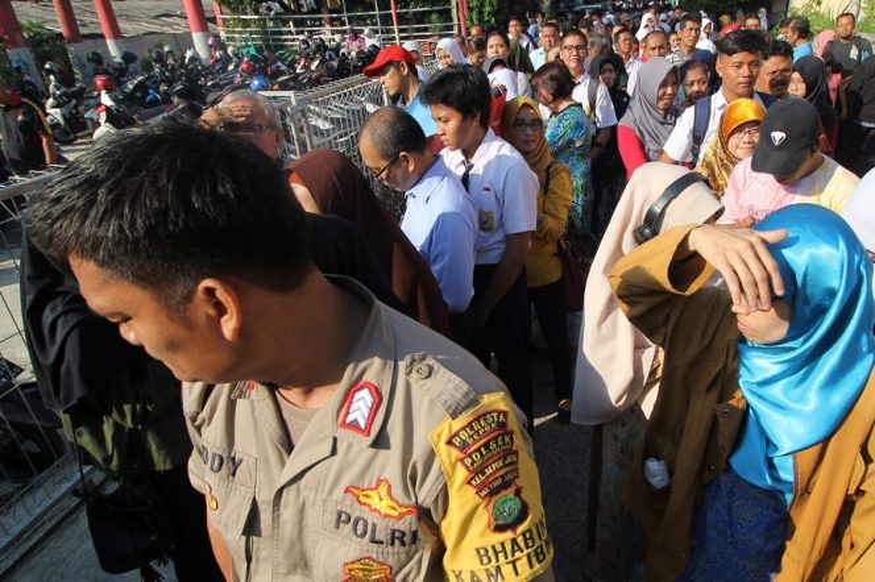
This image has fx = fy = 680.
I want to know how far the point at (x=410, y=493) is from the camera.
Answer: ~0.99 meters
What's the depth to the black baseball cap near (x=786, y=137)?
Answer: ~1.75 meters
What's the depth to the man in white shirt near (x=496, y=220)?
Answer: ~1.98 meters
If you measured from the camera, would the man wearing eyeglasses near (x=427, y=207) or the point at (x=813, y=71) be closer?
Answer: the man wearing eyeglasses near (x=427, y=207)
I want the one farther from the camera, the point at (x=141, y=181) or the red baseball cap near (x=389, y=58).
Answer: the red baseball cap near (x=389, y=58)
Measure how far the man wearing eyeglasses near (x=427, y=207) and the red baseball cap near (x=389, y=58) are from each other.
Answer: ~1.76 meters
Say how far the man in white shirt near (x=496, y=220) is from the black baseball cap near (x=786, y=137).
Answer: ~0.78 meters
depth of the point at (x=436, y=238)
Answer: ~1.78 meters
